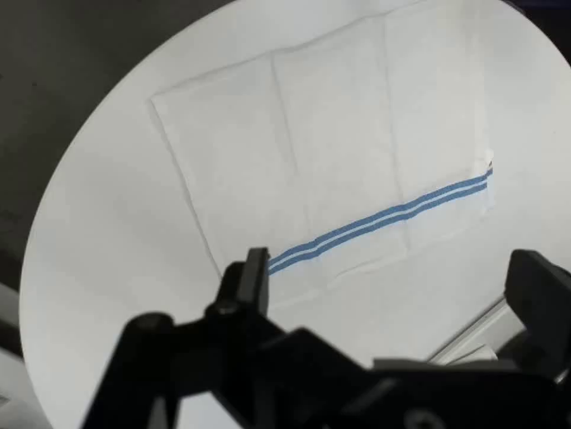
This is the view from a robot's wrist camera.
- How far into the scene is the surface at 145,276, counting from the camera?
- 0.545 metres
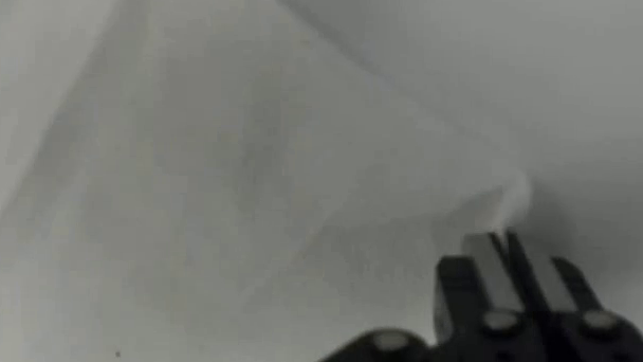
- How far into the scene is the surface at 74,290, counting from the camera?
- 0.221 metres
